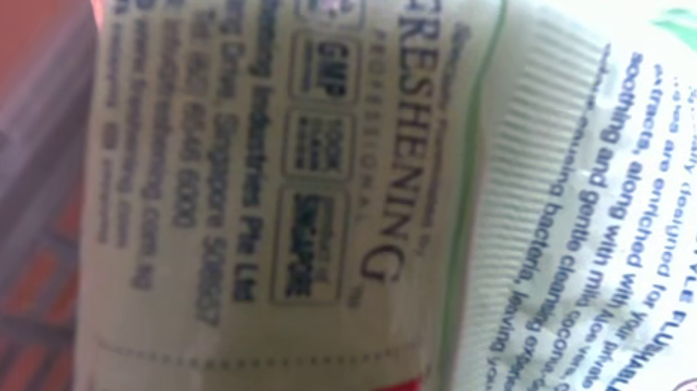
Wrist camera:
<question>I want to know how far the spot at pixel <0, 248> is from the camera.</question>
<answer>About 19.4 centimetres.</answer>
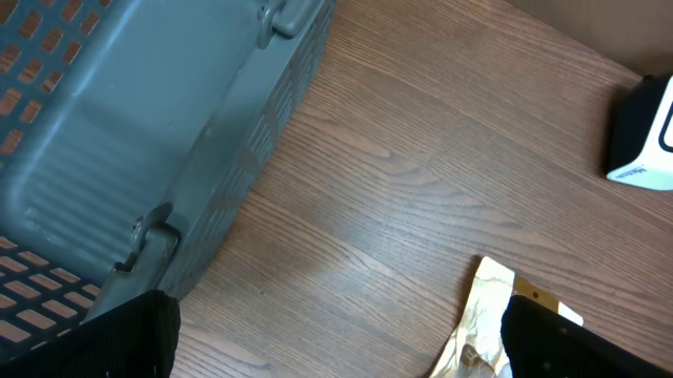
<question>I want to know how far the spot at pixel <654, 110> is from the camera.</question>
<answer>About 36.8 centimetres.</answer>
